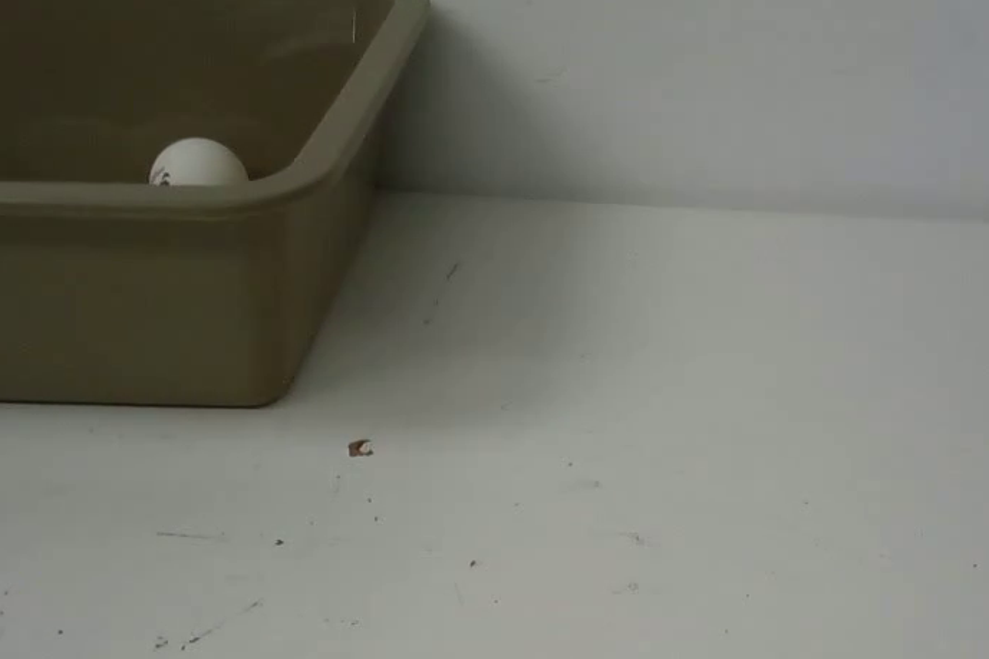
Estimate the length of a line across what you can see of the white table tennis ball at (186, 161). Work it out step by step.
Actual size ≈ 3.4 cm
Edge pixels: (153, 162), (239, 160)
Apparent size = √((239 - 153)² + (162 - 160)²) = 86 px
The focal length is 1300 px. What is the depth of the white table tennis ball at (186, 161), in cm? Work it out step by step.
Depth = focal length · actual size / apparent size = 1300 · 3.4 / 86 = 51.4 cm
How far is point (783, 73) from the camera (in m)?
0.545
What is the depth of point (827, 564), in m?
0.375
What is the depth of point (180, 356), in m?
0.430
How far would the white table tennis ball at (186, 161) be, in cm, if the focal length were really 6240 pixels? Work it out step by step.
Depth = focal length · actual size / apparent size = 6240 · 3.4 / 86 = 246.7 cm
